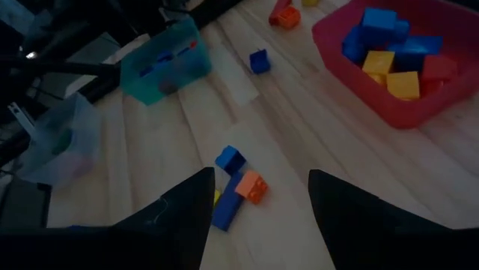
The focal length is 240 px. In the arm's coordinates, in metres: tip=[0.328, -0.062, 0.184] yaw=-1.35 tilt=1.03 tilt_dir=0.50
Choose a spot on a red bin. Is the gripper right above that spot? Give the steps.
Red bin: pixel (438, 18)
Going straight down, the gripper lands at: (328, 250)
Gap right in the image ≈ 0.180 m
Gap up in the image ≈ 0.234 m
Image right, in the arm's axes = (cos(yaw), sin(yaw)) = (cos(-1.35), sin(-1.35)) = (0.219, -0.976)
Image up, in the arm's axes = (-sin(yaw), cos(yaw)) = (0.976, 0.219)
Move = gap right × image right + gap up × image up = 0.180 × (0.219, -0.976) + 0.234 × (0.976, 0.219) = (0.268, -0.124) m
Target = tip + move = (0.328, -0.062) + (0.268, -0.124) = (0.596, -0.186) m
Distance to move = √(0.268² + (-0.124)²) = 0.295 m
Lined up (within 0.02 m)? 0.295 ≥ 0.02, so no
